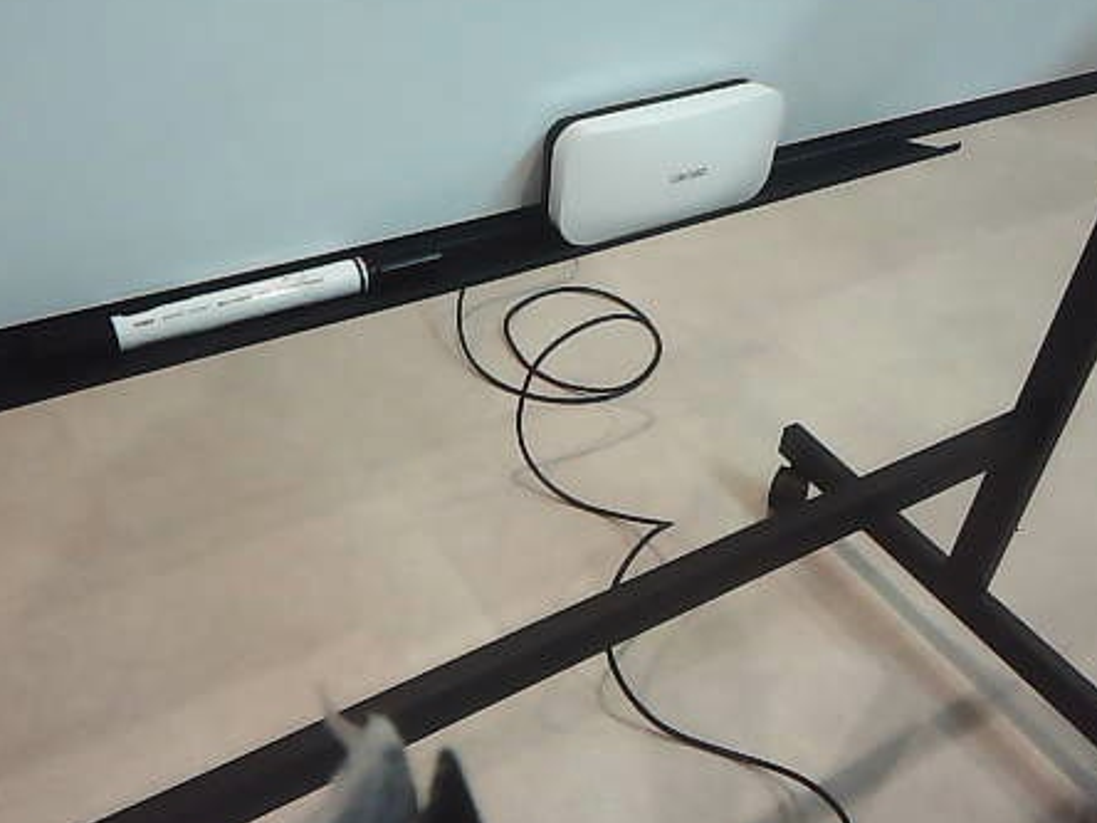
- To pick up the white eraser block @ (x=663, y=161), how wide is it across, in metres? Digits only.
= 0.061
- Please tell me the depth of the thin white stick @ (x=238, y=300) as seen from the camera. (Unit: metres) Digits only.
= 0.470
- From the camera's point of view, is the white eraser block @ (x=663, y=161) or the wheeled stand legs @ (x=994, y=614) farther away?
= wheeled stand legs
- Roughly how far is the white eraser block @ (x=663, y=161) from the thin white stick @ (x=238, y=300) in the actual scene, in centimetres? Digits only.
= 20.8
